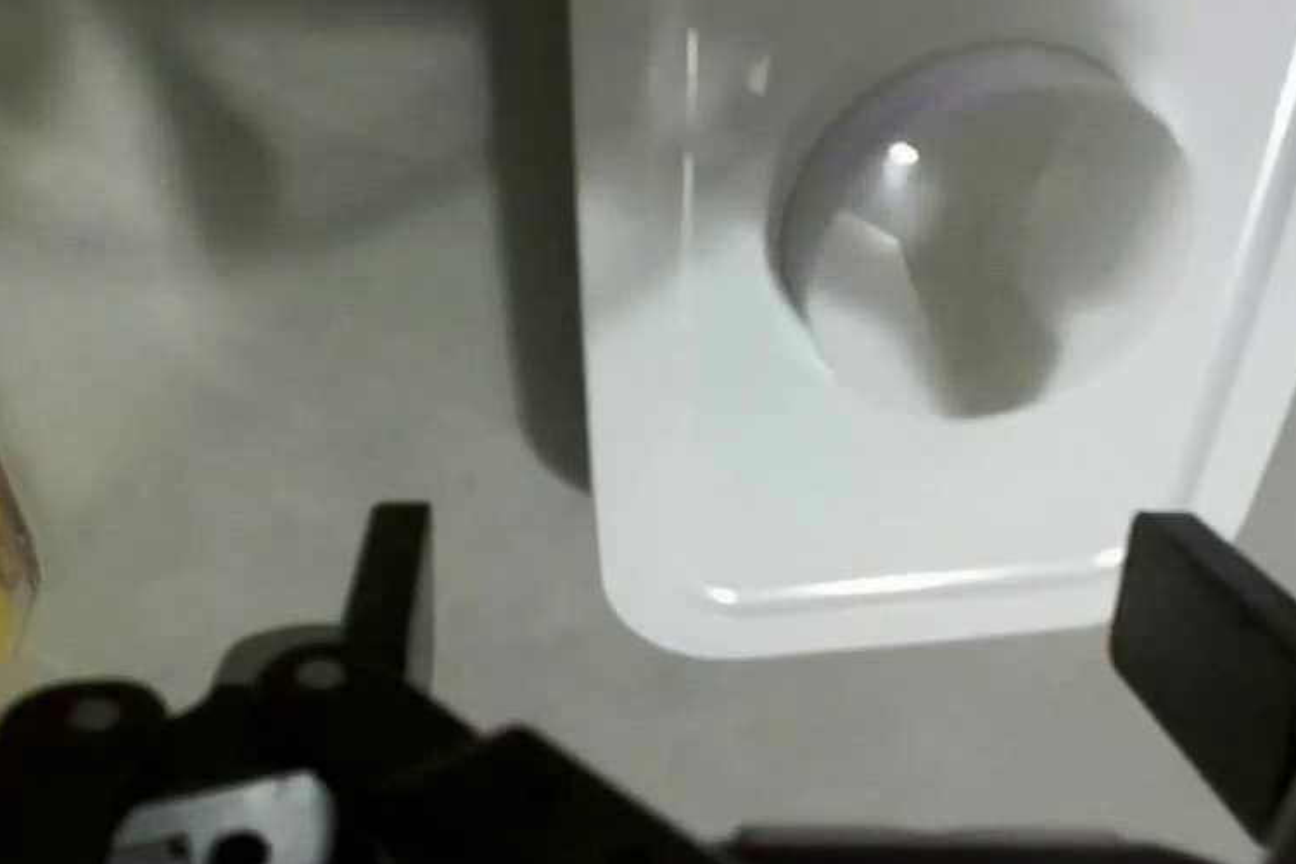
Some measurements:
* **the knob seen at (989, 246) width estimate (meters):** 0.050
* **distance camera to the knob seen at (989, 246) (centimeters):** 16.5
